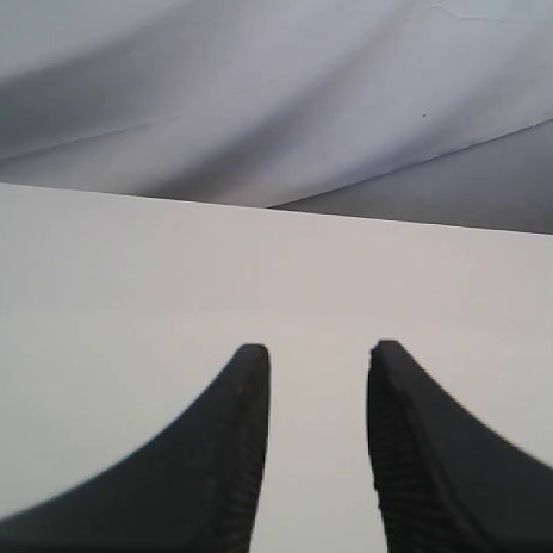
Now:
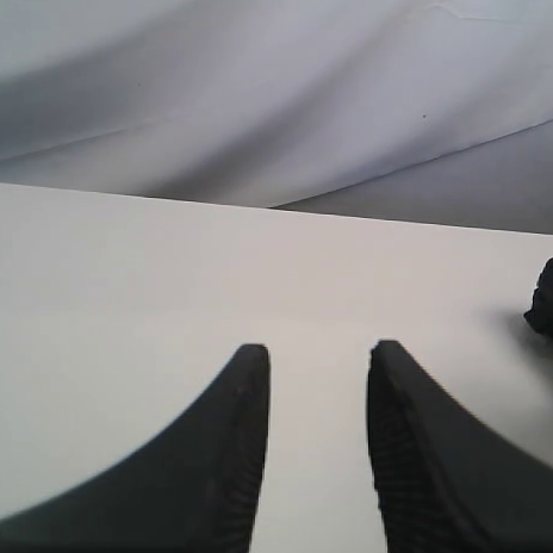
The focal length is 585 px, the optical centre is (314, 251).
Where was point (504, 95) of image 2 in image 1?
[504, 95]
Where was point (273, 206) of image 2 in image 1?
[272, 206]
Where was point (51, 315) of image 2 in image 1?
[52, 315]
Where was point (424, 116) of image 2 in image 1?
[424, 115]
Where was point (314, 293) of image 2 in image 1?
[314, 293]
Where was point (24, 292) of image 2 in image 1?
[25, 292]
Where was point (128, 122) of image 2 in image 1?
[127, 121]
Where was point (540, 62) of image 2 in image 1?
[540, 62]
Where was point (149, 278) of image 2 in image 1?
[150, 278]
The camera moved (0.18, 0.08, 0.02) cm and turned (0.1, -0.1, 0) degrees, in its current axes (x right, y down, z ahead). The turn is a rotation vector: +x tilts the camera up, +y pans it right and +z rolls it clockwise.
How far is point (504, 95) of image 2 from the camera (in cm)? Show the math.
Match in image 1: (504, 95)
Lens distortion: small
Without the rotation = (504, 95) rotated by (-0.1, 0.1, 0) degrees = (505, 96)
Disparity in x = 505 − 504 = 1 px, too small to triangulate
Estimated depth ≈ 92.9 cm
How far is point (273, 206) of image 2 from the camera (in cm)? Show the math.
Match in image 1: (272, 206)
Lens distortion: small
Without the rotation = (272, 206) rotated by (-0.1, 0.1, 0) degrees = (273, 207)
Disparity in y = 207 − 206 = 1 px, too small to triangulate
Estimated depth ≈ 101.4 cm
